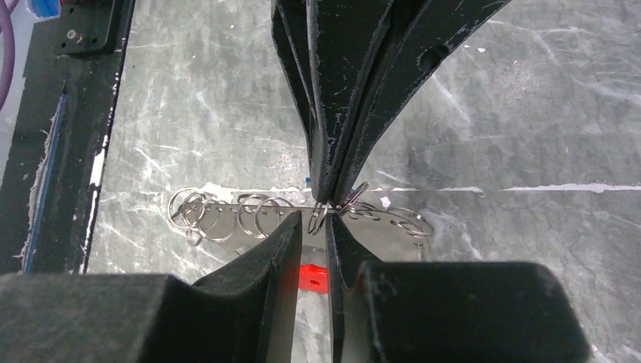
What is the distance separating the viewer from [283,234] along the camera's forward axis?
115mm

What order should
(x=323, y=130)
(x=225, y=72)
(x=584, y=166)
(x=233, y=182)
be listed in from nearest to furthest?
(x=323, y=130) < (x=584, y=166) < (x=233, y=182) < (x=225, y=72)

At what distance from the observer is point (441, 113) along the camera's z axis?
230 millimetres

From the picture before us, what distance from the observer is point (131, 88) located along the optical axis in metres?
0.310

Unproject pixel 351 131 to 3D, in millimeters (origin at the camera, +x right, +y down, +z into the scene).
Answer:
(9, -17, 114)

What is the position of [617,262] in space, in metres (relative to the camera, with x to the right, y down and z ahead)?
(0.169, 0.047, 0.187)

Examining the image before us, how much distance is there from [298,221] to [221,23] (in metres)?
0.243

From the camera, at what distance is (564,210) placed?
0.199m

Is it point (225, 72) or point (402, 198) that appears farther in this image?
point (225, 72)

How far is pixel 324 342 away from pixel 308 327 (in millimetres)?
15

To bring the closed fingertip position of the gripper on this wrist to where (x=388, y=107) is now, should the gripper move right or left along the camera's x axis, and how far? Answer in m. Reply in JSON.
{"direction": "right", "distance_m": 0.026}

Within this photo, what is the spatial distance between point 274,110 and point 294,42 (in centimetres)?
14.9

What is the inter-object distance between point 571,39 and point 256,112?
0.758 ft

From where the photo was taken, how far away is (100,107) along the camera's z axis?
31.4cm

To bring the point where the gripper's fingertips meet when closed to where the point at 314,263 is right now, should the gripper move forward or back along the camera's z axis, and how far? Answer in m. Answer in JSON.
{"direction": "forward", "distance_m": 0.083}

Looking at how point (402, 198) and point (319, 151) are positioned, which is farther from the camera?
point (402, 198)

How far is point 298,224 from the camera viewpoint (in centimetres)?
13.3

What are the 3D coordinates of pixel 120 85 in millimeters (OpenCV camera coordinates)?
(-199, -91, 314)

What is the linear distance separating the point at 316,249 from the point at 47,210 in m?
0.263

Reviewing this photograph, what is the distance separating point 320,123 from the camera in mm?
108

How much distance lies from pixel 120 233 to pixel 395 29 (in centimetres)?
28.9

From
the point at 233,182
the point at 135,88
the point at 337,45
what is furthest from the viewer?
the point at 135,88

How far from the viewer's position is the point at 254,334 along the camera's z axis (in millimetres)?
58

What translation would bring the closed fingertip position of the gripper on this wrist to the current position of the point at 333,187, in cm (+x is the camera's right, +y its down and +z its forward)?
(0.9, -1.6, -1.2)

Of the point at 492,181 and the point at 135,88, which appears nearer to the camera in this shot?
the point at 492,181

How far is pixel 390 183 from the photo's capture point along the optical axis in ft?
0.753

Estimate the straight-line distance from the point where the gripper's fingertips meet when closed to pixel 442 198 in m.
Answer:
0.109
